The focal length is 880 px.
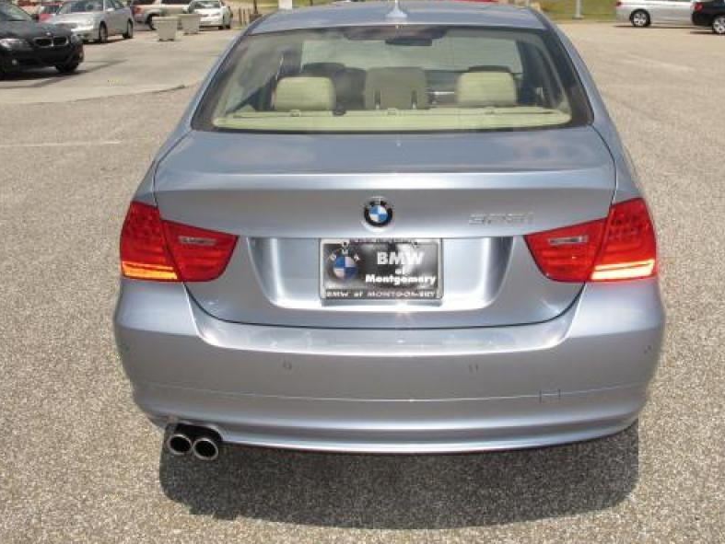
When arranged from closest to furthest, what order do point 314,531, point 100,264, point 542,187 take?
1. point 542,187
2. point 314,531
3. point 100,264

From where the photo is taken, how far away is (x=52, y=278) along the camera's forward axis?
220 inches

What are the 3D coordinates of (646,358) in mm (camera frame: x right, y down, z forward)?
(855, 261, 2630)

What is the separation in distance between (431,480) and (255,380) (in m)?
0.95

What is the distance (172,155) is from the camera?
9.67ft

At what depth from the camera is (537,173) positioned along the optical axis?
8.34 feet

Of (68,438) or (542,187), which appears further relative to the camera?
(68,438)

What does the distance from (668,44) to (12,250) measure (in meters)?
23.2

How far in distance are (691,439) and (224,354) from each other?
1929mm

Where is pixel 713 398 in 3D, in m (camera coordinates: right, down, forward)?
(1.51, 0.54, 3.76)

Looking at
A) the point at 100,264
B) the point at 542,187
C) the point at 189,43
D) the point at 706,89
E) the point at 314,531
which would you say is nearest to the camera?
the point at 542,187

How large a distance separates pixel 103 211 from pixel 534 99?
183 inches

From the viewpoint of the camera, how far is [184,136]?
3157 mm

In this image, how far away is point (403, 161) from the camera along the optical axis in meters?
2.61

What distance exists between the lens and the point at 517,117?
3.19m

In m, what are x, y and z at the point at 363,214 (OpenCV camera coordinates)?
(0.00, -0.17, 2.51)

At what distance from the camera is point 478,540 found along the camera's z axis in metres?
2.87

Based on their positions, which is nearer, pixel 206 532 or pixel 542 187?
pixel 542 187

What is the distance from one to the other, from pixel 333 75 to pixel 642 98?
10.9m

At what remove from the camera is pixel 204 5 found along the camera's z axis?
41.7m

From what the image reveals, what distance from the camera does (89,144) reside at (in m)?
10.4

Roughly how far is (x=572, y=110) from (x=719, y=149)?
6.89 metres

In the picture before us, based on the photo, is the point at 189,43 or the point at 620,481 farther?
the point at 189,43
